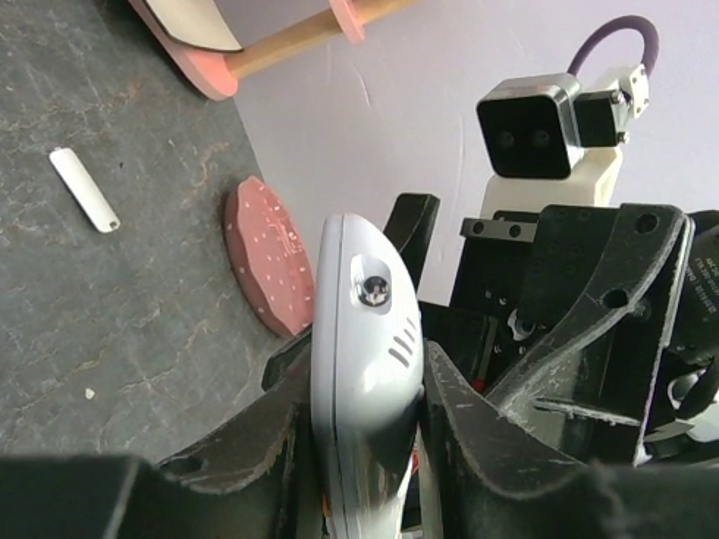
Q1. How far do you reckon the spot at pixel (x=254, y=66) is from the spot at pixel (x=264, y=401)? Use millimeters. A rough figure will do.
A1. 657 mm

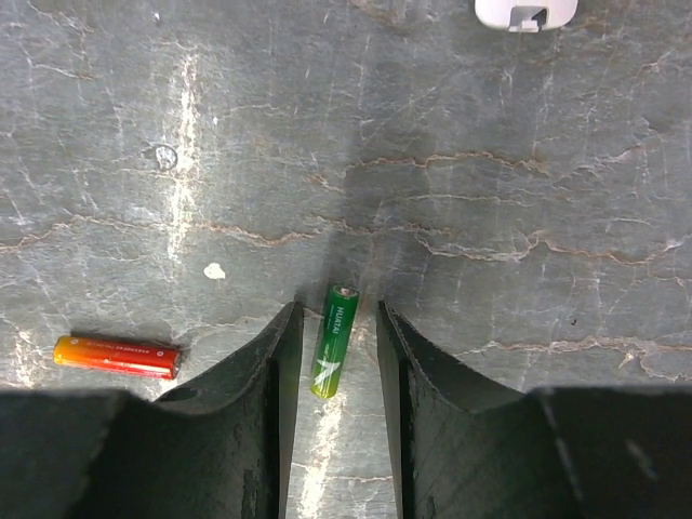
Q2. How far do you reckon the spot at pixel (x=536, y=185) is from the spot at pixel (x=152, y=78)? Use millimeters. A rough figure will do.
A2. 123 mm

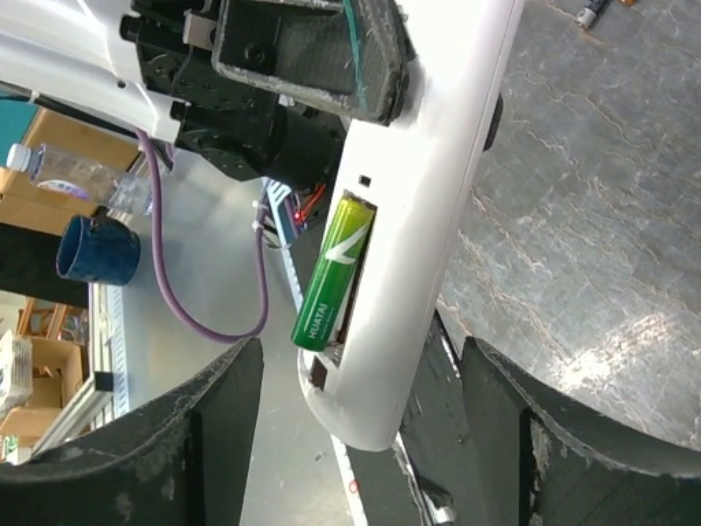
Q3. How far do you reckon the spot at pixel (x=674, y=34) is from the spot at pixel (x=281, y=356)? Use millimeters. A rough figure will do.
A3. 376 mm

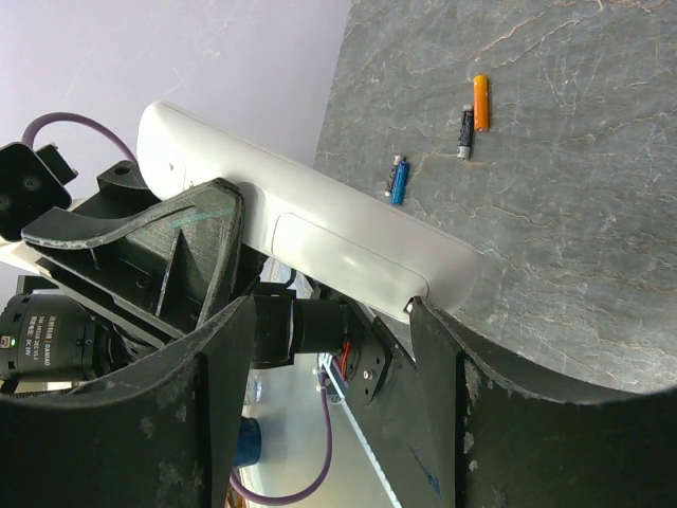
Q4. How far do you reckon the spot at pixel (x=327, y=310) is from the spot at pixel (x=587, y=137)? Use millimeters. A rough figure will do.
A4. 302 mm

